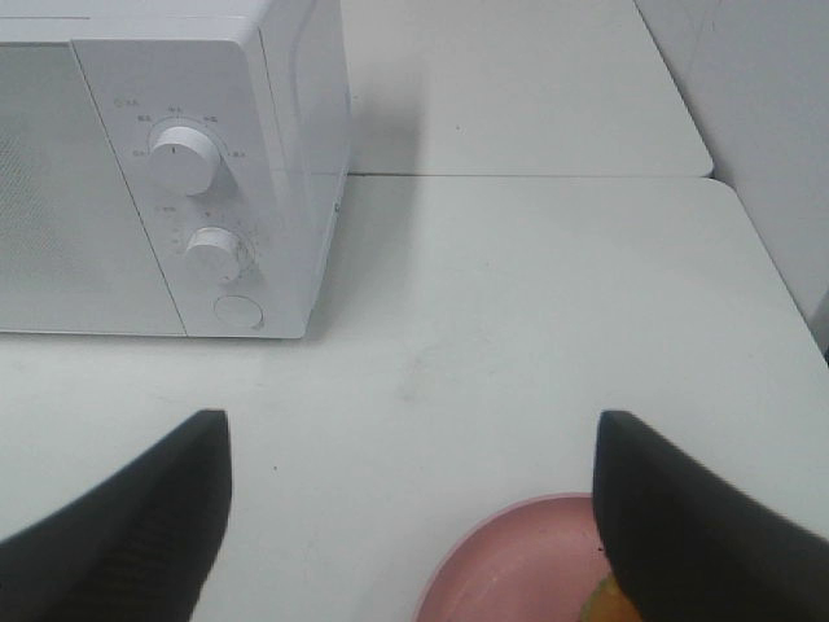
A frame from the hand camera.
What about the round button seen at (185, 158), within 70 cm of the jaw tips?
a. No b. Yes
b
